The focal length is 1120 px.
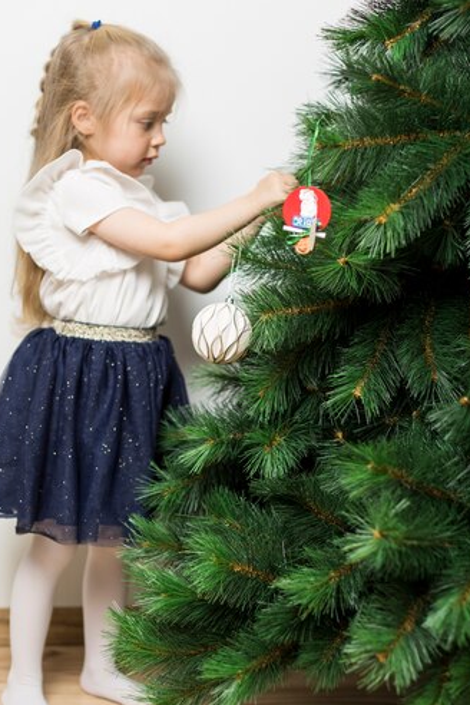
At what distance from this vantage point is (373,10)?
1216 mm

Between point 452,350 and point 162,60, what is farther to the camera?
point 162,60

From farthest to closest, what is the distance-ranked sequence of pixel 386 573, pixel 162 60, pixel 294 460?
pixel 162 60 → pixel 294 460 → pixel 386 573

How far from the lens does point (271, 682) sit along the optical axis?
1116 mm

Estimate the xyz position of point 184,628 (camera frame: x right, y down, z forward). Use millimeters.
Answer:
(-55, 297, 1207)

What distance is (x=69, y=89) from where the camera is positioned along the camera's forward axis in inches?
61.4

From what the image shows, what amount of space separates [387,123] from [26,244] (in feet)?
2.23

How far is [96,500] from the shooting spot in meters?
1.50

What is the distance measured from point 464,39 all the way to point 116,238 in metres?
0.58

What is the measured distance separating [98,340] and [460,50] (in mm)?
675

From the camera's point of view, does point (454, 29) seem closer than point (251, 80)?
Yes

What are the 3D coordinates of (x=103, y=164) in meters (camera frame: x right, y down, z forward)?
(-0.18, -0.26, 1.54)

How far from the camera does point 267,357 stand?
1.21 m

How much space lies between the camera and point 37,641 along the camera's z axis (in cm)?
159

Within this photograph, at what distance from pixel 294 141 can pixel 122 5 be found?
13.0 inches

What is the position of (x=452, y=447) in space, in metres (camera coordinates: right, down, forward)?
(0.20, 0.09, 1.02)

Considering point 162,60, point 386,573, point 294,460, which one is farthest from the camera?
point 162,60

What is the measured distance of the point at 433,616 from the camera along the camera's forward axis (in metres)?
0.90

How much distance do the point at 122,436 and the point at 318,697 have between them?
467mm

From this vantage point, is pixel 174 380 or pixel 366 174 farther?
pixel 174 380

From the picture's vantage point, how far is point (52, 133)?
158 cm

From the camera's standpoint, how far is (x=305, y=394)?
3.97 feet

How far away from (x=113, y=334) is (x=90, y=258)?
11cm
